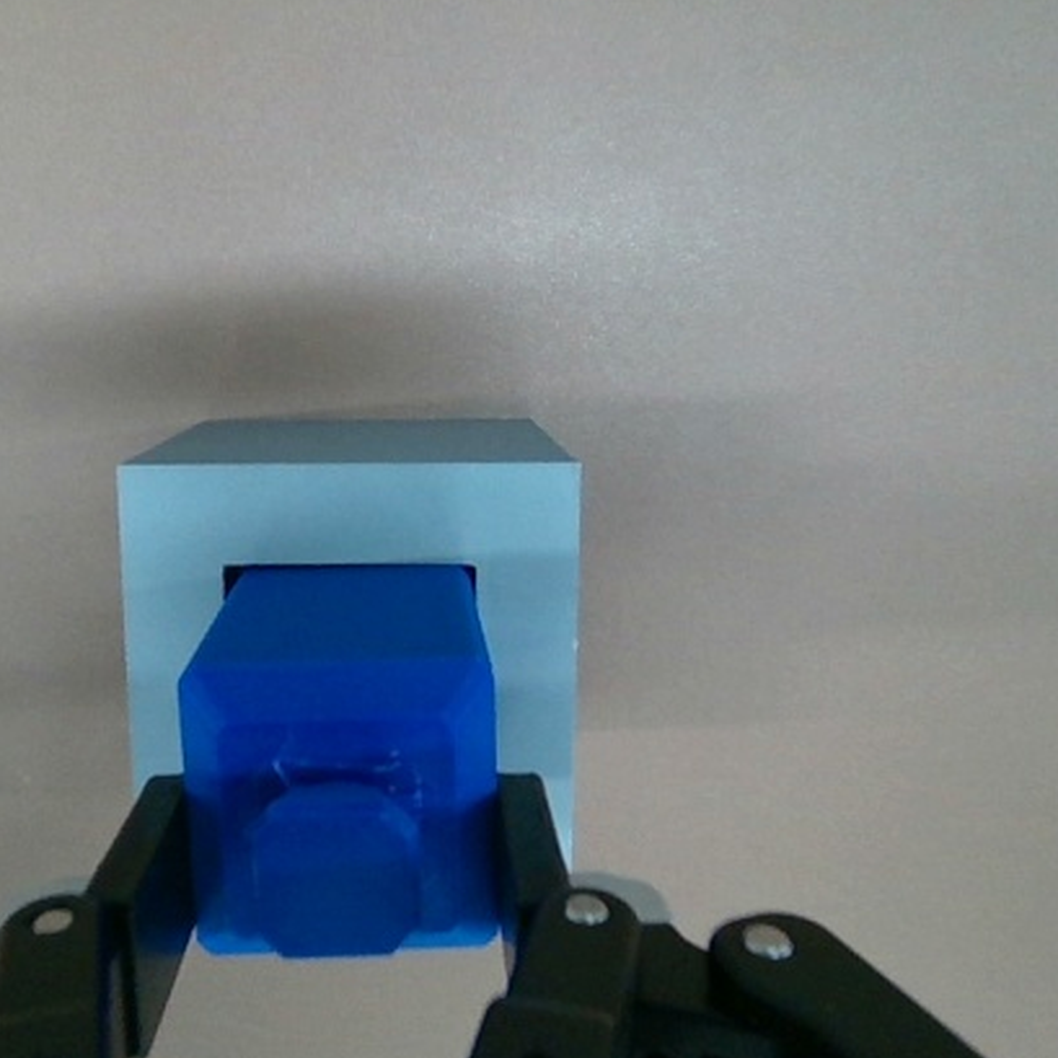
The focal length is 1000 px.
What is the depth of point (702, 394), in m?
0.272
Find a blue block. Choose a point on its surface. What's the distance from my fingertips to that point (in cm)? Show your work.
Where the fingertips would meet: at (352, 799), depth ≈ 15.5 cm
Blue block: at (337, 686), depth ≈ 13.8 cm
Ahead = object depth - fingertip depth = 13.8 - 15.5 = -1.7 cm
Right of the fingertips ≈ -0.1 cm
Down from the fingertips ≈ -2.1 cm
Straight-line distance = √(ahead² + right² + down²) = √((-1.7)² + (-0.1)² + (-2.1)²) = 2.7 cm
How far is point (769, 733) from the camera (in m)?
0.286
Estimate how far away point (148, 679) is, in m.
0.202
